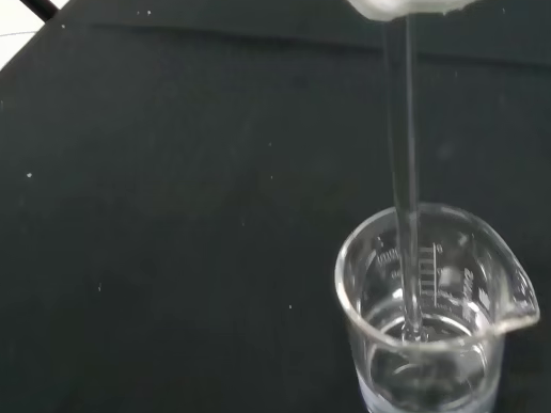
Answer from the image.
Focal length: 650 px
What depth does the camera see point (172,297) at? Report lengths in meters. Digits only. 0.385
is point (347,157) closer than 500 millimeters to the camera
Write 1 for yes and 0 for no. 1
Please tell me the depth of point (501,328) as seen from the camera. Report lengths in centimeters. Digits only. 22.7
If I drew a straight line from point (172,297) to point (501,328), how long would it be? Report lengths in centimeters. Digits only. 21.1
